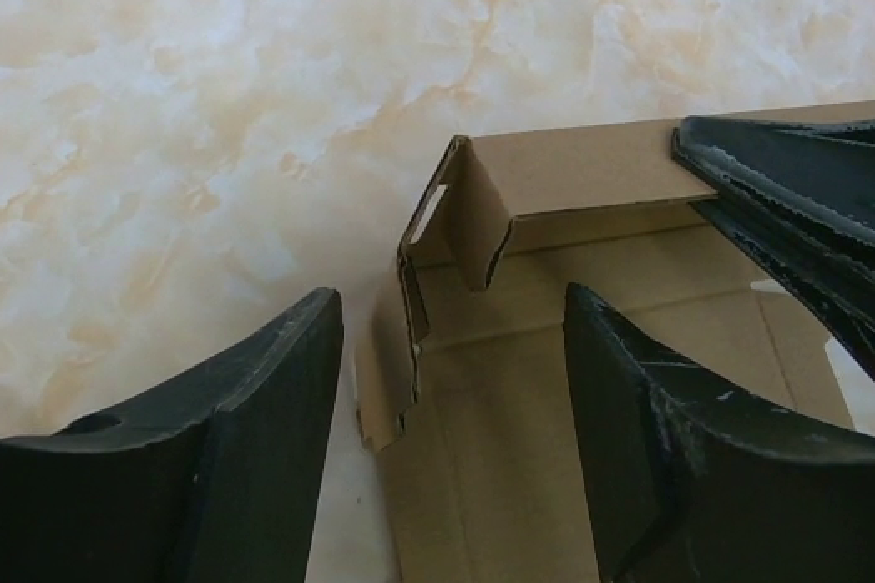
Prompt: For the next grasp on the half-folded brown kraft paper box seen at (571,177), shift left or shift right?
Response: right

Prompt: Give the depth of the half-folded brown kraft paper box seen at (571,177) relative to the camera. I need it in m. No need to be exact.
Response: 0.13 metres

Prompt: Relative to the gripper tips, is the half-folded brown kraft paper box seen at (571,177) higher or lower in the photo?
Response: higher

